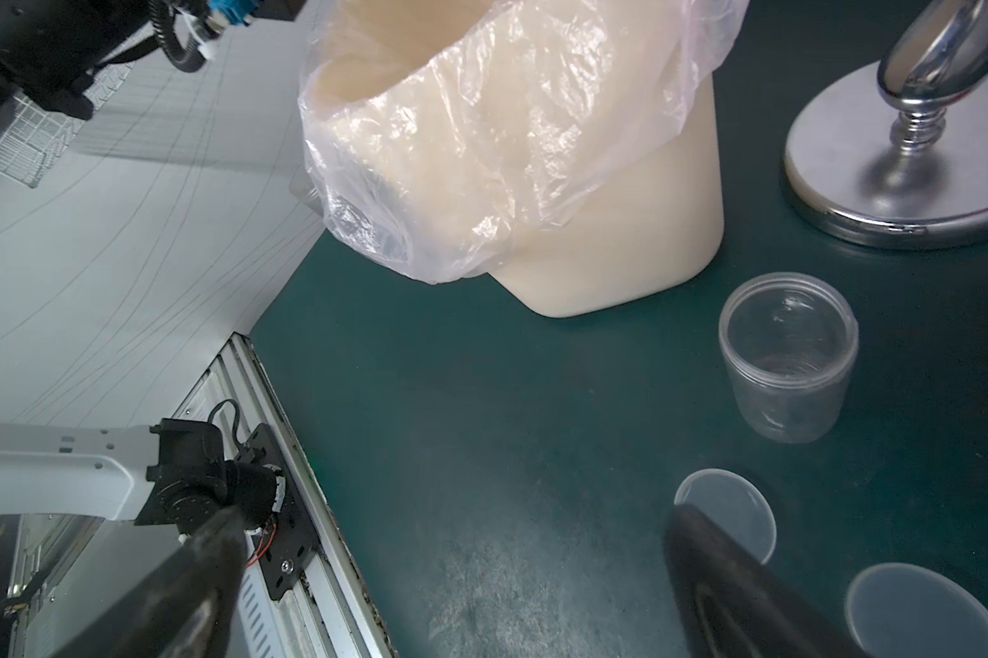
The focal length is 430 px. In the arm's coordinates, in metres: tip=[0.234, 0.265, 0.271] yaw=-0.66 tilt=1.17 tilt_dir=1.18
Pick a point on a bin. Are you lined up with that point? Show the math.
Bin: at (619, 250)
Spot straight below the gripper: (669, 593)
Gap right in the picture: about 0.034 m, after correcting for the viewing angle (in raw pixels, the point is left of the landing spot)
Gap up in the picture: about 0.181 m
Picture right, in the arm's axes = (cos(yaw), sin(yaw)) = (cos(-0.66), sin(-0.66)) = (0.790, -0.613)
Picture up, in the arm's axes = (-sin(yaw), cos(yaw)) = (0.613, 0.790)
Move = gap right * picture right + gap up * picture up = 0.034 * (0.790, -0.613) + 0.181 * (0.613, 0.790) = (0.138, 0.122) m
Target = tip + move = (0.234, 0.265) + (0.138, 0.122) = (0.372, 0.387) m
Distance to move = sqrt(0.138^2 + 0.122^2) = 0.184 m
Lined up (within 0.02 m)? 0.184 >= 0.02, so no
